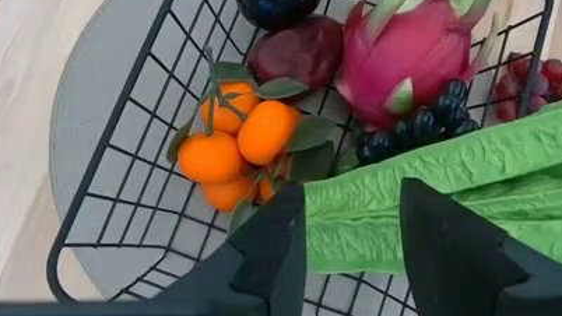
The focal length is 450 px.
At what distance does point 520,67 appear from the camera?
0.372 meters

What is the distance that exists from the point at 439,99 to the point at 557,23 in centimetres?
22.2

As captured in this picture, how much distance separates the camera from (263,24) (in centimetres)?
32.2

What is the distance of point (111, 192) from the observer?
0.366 meters

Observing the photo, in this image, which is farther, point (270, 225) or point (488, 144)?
point (488, 144)

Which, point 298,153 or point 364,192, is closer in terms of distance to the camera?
point 364,192

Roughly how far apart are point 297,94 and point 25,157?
225 mm

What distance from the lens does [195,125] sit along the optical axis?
1.204ft

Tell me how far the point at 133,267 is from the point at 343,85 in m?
0.213

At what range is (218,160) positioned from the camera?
300 mm

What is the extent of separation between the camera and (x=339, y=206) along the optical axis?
0.265m

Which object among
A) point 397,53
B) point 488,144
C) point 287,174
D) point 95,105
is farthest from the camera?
point 95,105

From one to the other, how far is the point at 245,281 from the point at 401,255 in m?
0.190

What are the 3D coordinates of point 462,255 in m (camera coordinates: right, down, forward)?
(0.028, 0.015, 0.070)

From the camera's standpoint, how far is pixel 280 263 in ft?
0.227

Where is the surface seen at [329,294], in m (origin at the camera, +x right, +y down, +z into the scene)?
(0.039, 0.108, 0.362)

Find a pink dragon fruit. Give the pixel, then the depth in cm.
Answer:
(414,46), 28.2 cm

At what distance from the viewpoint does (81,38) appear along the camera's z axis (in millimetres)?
383
